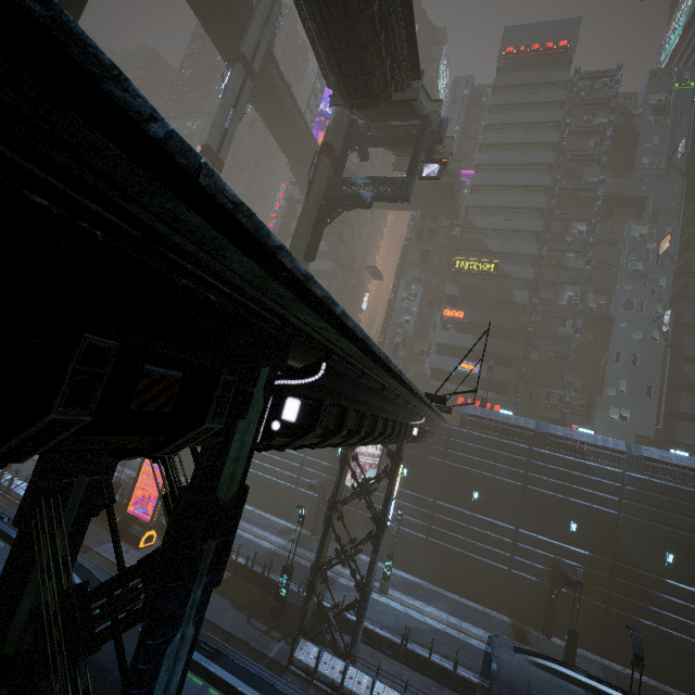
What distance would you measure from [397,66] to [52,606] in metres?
24.0

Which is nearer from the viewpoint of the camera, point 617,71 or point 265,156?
point 617,71

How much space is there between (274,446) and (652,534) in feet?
97.3

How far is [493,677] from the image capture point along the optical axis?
10.6 meters

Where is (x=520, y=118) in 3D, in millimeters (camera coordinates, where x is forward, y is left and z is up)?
(44094, -21978, 29005)

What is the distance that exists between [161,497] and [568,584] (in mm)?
26190

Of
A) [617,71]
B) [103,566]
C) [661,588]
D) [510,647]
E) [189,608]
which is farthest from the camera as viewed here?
[617,71]

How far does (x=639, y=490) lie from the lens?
78.6 feet

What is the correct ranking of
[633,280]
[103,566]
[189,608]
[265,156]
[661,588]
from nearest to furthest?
[189,608] < [103,566] < [661,588] < [633,280] < [265,156]

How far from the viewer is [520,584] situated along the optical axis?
24.7 metres

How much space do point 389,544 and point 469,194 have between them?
40312 mm

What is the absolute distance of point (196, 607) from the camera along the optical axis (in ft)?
14.5

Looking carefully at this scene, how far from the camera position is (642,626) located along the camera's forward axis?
875 inches

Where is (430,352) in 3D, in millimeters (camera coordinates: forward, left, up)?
(43594, -10422, -613)

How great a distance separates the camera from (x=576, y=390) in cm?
4153

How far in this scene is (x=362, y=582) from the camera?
16734 mm

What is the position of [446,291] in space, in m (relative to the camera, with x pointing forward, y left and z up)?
(41.62, -11.90, 6.70)

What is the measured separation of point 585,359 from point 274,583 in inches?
1630

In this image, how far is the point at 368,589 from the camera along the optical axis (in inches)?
614

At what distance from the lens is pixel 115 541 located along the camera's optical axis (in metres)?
5.34

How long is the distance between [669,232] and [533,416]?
23809 millimetres

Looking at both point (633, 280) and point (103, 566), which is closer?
point (103, 566)

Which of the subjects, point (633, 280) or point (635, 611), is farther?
point (633, 280)
